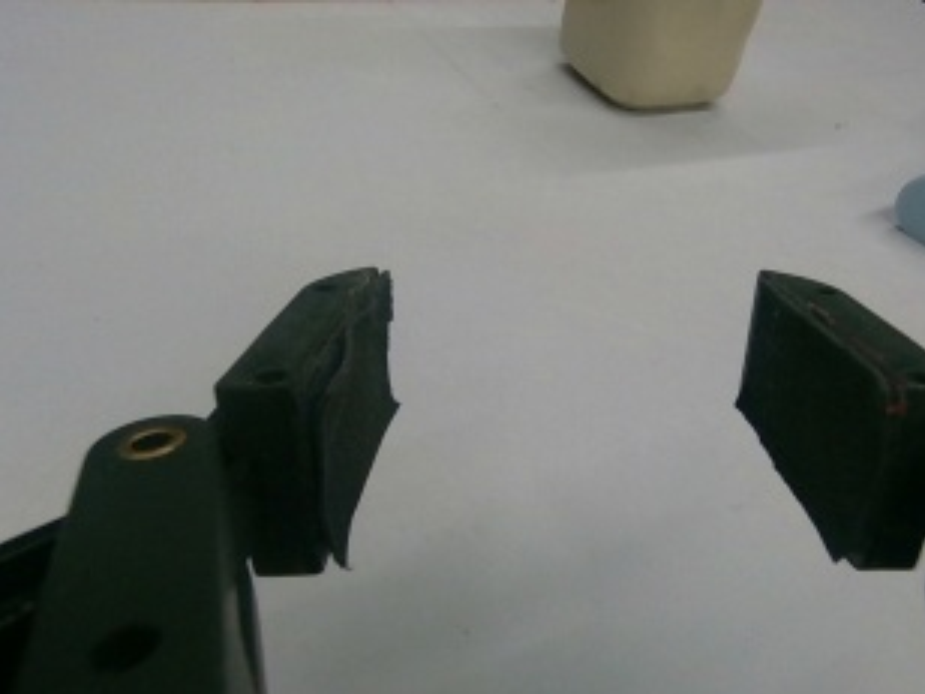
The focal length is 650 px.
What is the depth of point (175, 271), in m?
0.20
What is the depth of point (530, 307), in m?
0.22
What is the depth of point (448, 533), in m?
0.15
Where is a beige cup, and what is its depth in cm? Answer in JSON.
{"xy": [653, 49], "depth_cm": 31.5}
